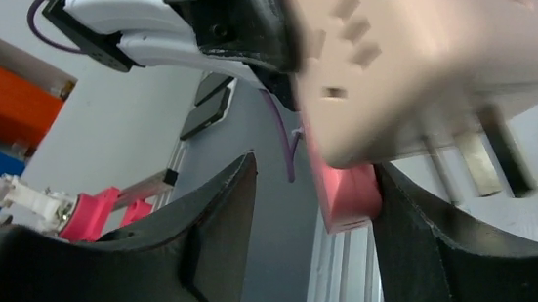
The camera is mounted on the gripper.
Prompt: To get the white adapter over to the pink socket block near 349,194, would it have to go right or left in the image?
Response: Left

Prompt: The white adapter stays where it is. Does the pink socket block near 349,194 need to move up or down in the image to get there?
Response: Up

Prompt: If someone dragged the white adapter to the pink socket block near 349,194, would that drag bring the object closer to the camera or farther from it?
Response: Farther

